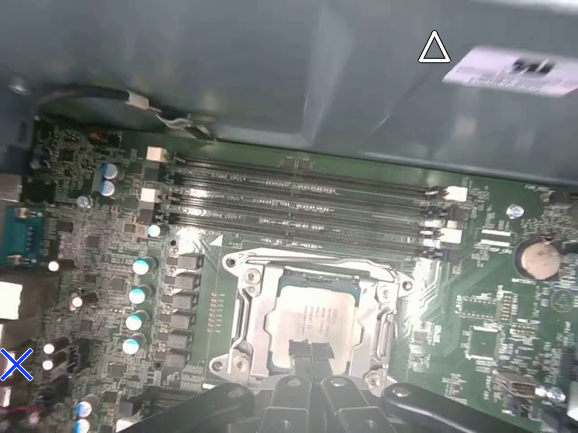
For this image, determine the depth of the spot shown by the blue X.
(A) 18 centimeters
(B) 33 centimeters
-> A
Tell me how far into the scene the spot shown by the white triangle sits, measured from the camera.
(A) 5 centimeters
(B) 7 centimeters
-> B
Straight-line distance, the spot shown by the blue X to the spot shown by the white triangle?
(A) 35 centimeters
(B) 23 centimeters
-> B
